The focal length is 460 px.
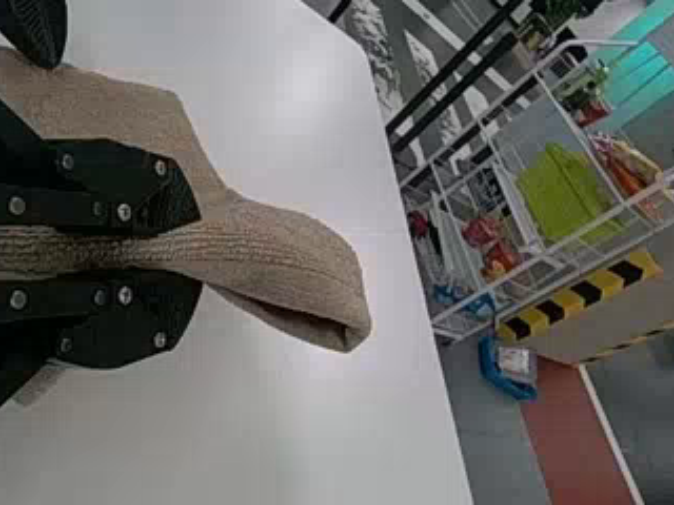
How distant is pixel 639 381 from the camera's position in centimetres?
344.7

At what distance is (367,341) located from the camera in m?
0.465

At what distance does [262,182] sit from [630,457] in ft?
10.188

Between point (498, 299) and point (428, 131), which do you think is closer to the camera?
point (498, 299)

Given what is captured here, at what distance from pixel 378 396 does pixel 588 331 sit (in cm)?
234.0

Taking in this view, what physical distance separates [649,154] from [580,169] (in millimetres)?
741

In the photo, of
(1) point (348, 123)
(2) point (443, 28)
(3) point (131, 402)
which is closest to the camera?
(3) point (131, 402)

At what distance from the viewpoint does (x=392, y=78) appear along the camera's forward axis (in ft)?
11.198

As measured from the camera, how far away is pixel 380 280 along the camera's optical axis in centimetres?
53.6

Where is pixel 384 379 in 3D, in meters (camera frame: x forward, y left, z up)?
(0.451, -0.047, -0.126)

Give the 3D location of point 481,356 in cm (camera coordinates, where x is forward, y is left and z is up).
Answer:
(211.9, -67.9, -49.1)

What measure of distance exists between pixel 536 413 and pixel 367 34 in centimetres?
297.4

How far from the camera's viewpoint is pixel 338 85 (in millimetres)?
760

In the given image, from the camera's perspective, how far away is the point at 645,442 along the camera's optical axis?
288.0cm

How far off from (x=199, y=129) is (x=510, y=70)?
24.578ft

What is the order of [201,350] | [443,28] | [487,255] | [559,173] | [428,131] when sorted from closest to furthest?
[201,350] → [559,173] → [487,255] → [428,131] → [443,28]

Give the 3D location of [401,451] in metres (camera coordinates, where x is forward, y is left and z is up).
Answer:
(0.414, -0.059, -0.182)

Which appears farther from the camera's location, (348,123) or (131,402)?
(348,123)

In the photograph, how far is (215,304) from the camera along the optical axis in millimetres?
379

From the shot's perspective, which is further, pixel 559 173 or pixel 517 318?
pixel 517 318

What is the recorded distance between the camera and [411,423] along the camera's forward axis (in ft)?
1.447

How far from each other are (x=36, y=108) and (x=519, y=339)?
2327 mm

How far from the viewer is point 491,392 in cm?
210.7
